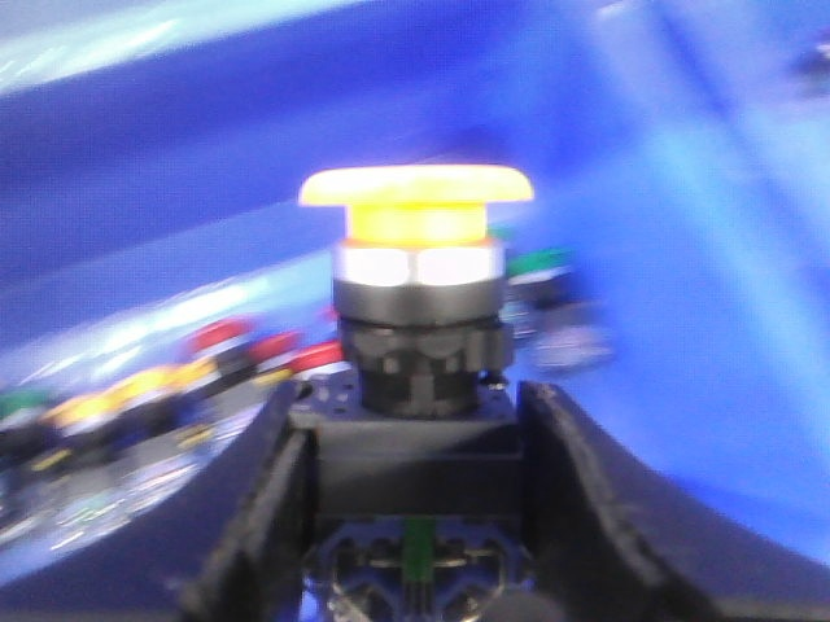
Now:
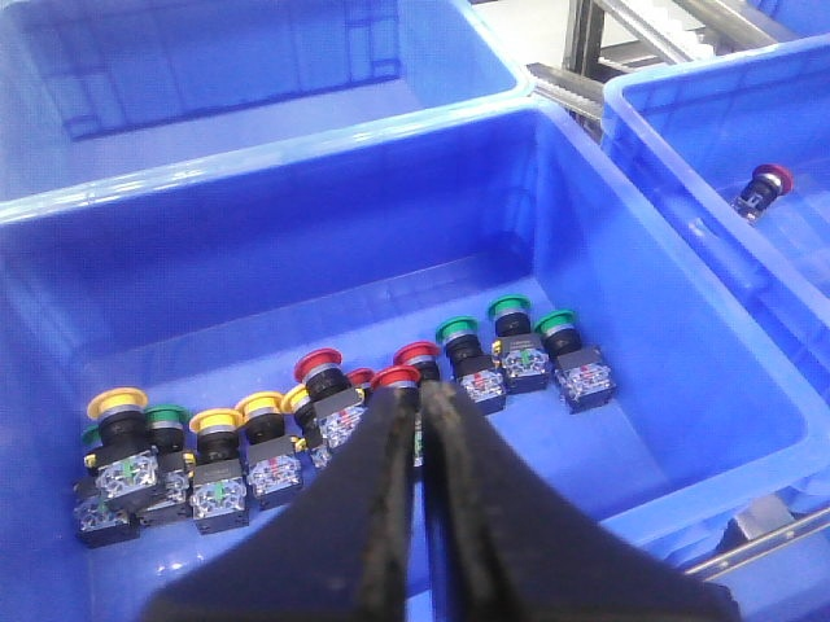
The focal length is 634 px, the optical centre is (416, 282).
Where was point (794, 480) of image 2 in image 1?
out of view
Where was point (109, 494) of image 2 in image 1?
out of view
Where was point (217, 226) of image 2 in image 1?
[42, 153]
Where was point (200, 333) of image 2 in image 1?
[64, 276]
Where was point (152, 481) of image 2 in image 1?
out of view
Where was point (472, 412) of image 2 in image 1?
on the gripper
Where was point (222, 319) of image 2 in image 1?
[91, 257]
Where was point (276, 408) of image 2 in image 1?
[161, 394]
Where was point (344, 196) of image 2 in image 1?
[232, 101]
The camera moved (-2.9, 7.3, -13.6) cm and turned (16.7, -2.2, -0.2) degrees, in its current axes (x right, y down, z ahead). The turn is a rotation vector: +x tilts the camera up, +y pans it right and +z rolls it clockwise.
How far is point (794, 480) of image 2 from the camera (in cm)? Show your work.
Same point in image 1: out of view, so can't triangulate
Depth: about 30.3 cm
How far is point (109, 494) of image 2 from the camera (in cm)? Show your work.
Same point in image 1: out of view, so can't triangulate
Depth: about 40.0 cm
